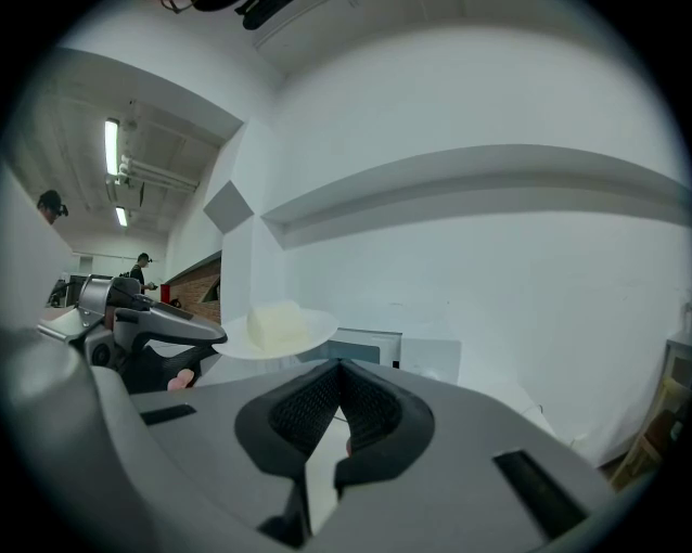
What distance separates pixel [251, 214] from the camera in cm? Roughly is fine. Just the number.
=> 73
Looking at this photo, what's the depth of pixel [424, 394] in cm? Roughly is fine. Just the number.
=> 6
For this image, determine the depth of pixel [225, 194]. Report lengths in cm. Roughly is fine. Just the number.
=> 67
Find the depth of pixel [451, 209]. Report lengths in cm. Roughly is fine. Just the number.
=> 49
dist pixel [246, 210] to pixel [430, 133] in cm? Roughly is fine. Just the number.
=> 84
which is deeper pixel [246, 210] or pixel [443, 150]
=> pixel [246, 210]
